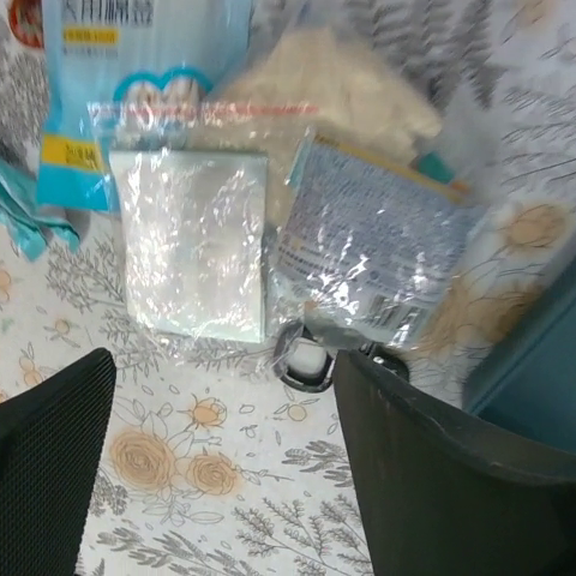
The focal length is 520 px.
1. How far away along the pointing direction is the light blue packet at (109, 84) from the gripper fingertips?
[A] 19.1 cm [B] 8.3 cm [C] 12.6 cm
C
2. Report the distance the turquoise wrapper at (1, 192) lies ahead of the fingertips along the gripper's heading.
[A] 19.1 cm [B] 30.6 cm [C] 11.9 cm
C
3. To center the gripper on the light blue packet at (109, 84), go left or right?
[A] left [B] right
A
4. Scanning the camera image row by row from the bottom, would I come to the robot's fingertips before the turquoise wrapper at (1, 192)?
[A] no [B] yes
B
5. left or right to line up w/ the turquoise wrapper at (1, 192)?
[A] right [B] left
B
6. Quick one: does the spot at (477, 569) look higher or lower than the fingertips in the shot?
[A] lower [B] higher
A
